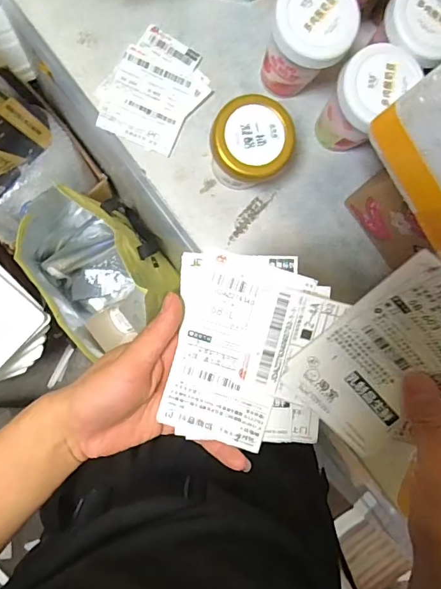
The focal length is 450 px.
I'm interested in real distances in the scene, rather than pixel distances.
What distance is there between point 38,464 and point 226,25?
55.9cm

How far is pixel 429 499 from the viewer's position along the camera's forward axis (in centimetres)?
26.6

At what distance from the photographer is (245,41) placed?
58.6 centimetres

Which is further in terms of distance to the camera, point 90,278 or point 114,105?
point 90,278

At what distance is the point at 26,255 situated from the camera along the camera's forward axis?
830mm

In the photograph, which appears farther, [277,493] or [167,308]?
[277,493]

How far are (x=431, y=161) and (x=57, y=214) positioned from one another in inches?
26.55

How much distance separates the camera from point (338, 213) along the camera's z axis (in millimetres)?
610

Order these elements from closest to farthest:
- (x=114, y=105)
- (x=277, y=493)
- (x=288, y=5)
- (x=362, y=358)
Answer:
(x=362, y=358) < (x=277, y=493) < (x=288, y=5) < (x=114, y=105)

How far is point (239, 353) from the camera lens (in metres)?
0.319

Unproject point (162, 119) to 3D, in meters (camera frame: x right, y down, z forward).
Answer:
(-0.073, -0.221, 0.567)

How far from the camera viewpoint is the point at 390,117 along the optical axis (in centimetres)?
38.4

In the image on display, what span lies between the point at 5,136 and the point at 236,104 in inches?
17.22

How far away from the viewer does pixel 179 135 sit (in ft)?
1.877

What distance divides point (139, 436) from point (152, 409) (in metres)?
0.022

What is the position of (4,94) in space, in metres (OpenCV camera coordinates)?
(-0.320, -0.295, 0.658)

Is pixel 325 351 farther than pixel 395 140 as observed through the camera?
No

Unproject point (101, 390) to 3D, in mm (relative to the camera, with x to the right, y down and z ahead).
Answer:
(-78, 63, 293)

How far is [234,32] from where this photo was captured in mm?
586

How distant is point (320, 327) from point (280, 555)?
0.511 feet

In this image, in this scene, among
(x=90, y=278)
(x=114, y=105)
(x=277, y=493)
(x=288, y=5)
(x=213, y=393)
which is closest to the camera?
(x=213, y=393)

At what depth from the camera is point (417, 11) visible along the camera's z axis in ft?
1.587

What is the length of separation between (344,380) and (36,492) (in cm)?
22.8
